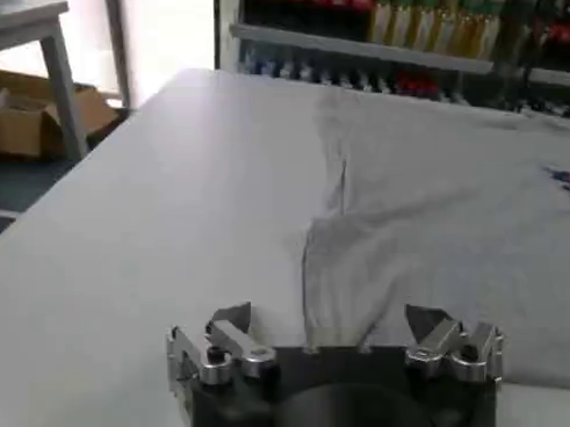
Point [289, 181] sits 36 cm from the camera.
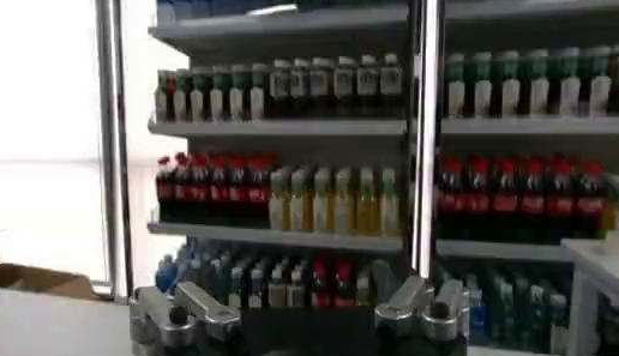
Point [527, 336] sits 118 cm from the camera.
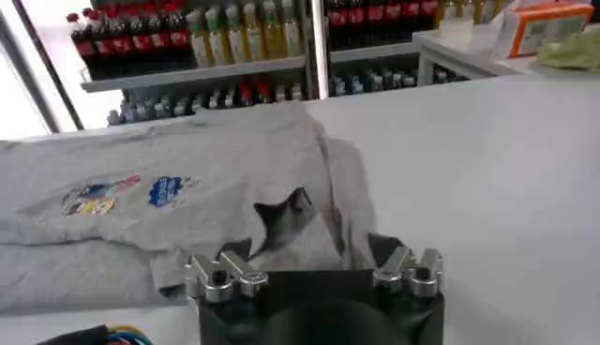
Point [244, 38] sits 119 cm from the camera.
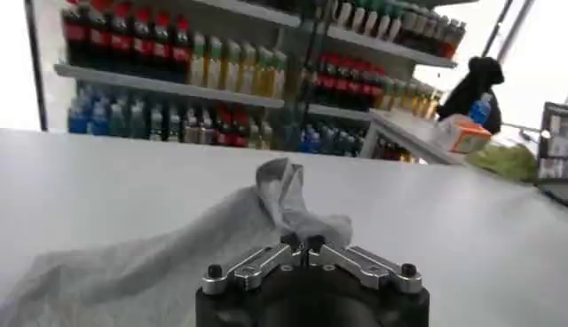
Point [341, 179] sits 59 cm from the camera.
